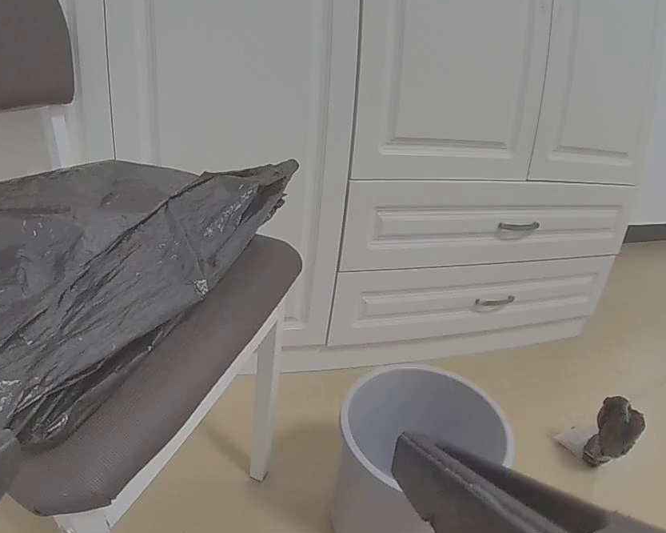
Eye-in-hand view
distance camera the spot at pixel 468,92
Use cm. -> About 72.5 centimeters
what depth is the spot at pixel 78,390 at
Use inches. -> About 7.8 inches
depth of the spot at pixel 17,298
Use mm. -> About 226 millimeters
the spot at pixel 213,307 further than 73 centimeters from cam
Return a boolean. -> False
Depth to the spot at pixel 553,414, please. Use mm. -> About 906 millimeters
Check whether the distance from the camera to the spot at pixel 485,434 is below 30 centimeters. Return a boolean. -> False
